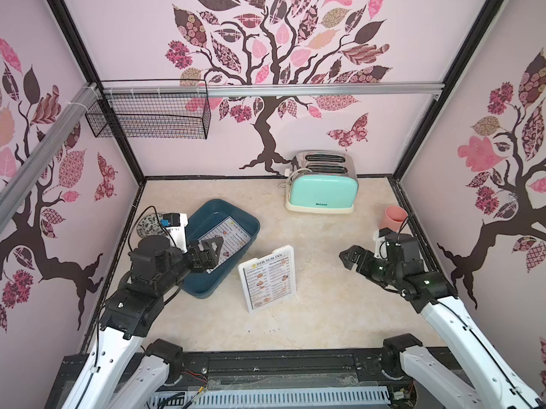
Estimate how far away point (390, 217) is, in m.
0.965
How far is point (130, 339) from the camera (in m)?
0.444
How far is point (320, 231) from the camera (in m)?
1.054
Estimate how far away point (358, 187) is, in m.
1.010
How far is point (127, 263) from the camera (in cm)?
96.3
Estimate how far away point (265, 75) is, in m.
0.925
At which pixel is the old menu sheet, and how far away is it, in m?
(268, 280), 0.803 m
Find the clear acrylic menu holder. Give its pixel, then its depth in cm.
(270, 279), 80.3 cm
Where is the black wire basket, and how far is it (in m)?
(180, 108), 0.964 m
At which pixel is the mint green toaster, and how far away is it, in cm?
(320, 181), 99.4 cm
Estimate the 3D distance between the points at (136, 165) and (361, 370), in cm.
112.5
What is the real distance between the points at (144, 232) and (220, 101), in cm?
56.7
